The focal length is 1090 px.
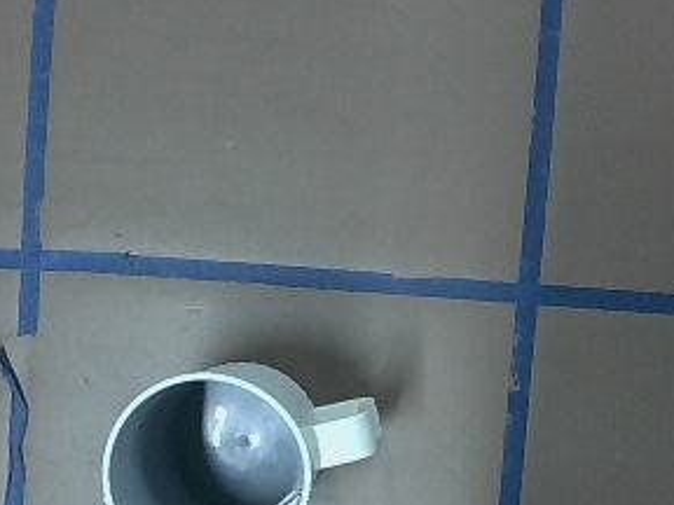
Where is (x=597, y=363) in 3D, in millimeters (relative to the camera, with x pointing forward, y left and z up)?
(507, -122, -52)

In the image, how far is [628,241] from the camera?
507 mm

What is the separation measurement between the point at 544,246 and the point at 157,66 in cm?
20.2

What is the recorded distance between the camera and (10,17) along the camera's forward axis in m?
0.529

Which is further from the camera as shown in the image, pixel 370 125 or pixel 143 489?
pixel 370 125

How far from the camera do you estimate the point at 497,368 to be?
510 millimetres

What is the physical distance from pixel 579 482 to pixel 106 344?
235mm

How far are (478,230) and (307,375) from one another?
106 millimetres

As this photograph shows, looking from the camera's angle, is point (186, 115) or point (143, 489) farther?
point (186, 115)

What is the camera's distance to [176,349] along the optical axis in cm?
52.1

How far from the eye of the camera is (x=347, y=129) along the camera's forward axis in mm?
517

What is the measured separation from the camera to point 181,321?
1.709 ft

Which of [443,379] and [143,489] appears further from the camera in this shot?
[443,379]

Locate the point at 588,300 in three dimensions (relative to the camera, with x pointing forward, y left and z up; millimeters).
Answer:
(508, -117, -23)

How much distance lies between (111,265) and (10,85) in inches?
3.92

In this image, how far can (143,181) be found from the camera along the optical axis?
523mm

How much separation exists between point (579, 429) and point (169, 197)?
223 mm

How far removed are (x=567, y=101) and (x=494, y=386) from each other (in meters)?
0.137

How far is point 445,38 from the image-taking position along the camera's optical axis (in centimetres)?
51.4

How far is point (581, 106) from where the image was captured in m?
0.510

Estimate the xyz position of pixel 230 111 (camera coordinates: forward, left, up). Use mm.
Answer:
(521, 51, 67)
